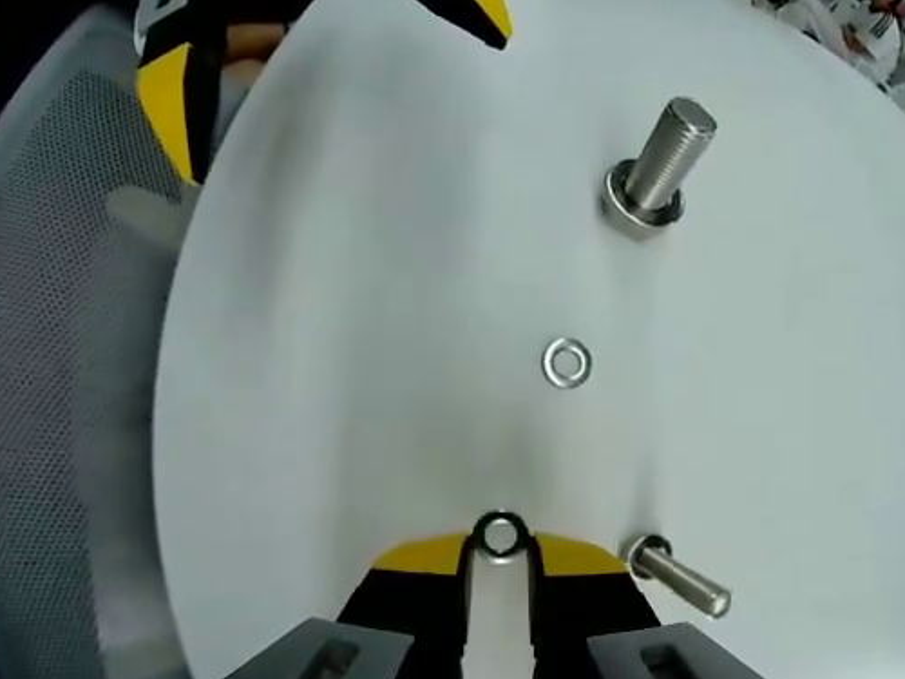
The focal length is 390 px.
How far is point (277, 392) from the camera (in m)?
0.144
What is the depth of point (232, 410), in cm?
14.3
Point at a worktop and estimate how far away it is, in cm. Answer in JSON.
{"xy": [344, 286], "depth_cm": 15.2}
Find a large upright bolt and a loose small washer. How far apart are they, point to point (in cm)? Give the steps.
Large upright bolt: at (663, 162), depth ≈ 11.2 cm
Loose small washer: at (567, 364), depth ≈ 14.6 cm
Difference in the image plane ≈ 7.9 cm
Depth difference = 14.6 - 11.2 = 3.4 cm
Straight-line distance = √(difference in the image plane² + depth difference²) = √(7.9² + 3.4²) = 8.6 cm
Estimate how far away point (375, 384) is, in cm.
14.5
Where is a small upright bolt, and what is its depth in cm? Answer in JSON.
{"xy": [681, 580], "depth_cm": 9.7}
